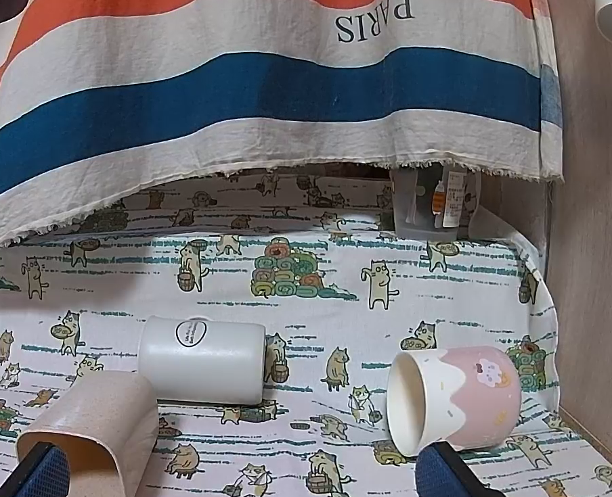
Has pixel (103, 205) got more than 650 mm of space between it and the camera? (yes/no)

no

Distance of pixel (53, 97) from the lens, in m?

0.304 m

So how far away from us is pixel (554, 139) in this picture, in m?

0.373 m

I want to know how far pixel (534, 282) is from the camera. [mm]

428 mm

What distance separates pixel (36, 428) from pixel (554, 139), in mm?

507 mm

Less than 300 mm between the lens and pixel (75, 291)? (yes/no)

no

